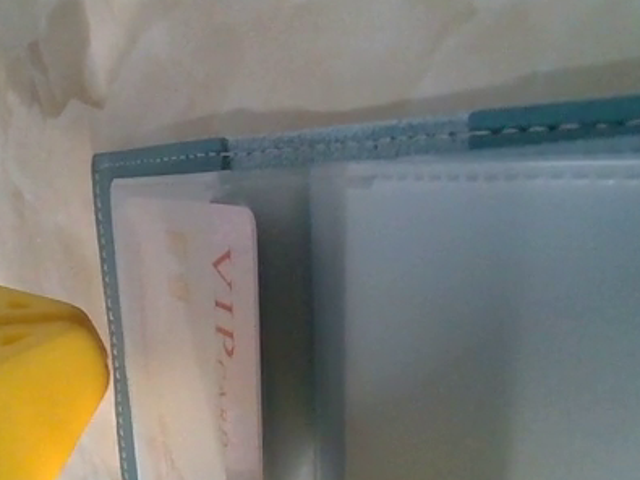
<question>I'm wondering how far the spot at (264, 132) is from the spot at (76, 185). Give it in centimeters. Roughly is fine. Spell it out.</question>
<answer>Eight centimetres.</answer>
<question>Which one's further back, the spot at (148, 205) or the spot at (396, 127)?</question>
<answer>The spot at (148, 205).</answer>
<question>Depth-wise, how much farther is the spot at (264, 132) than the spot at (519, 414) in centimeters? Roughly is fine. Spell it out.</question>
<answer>Three centimetres.</answer>
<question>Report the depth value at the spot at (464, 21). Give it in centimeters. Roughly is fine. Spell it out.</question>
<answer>Eight centimetres.</answer>
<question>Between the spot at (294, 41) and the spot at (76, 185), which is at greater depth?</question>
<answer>The spot at (76, 185).</answer>
